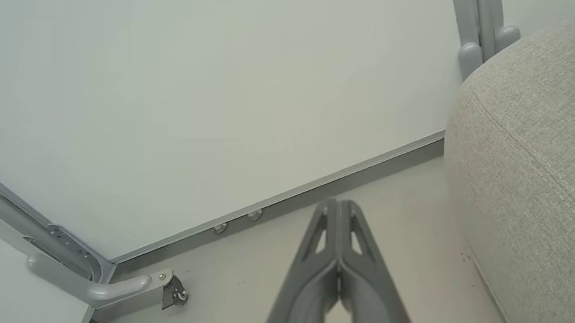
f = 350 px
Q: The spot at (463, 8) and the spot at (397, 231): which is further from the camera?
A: Comparing the spot at (397, 231) and the spot at (463, 8), the more distant object is the spot at (397, 231).
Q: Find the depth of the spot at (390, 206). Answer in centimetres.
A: The depth of the spot at (390, 206) is 66.9 cm.
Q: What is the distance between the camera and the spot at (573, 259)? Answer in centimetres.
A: Looking through the camera, the spot at (573, 259) is about 18.2 cm away.
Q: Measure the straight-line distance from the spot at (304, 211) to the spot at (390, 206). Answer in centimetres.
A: The actual distance between the spot at (304, 211) and the spot at (390, 206) is close to 20.8 cm.
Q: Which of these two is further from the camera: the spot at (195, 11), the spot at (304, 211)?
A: As for the spot at (195, 11) and the spot at (304, 211), the farther away is the spot at (304, 211).
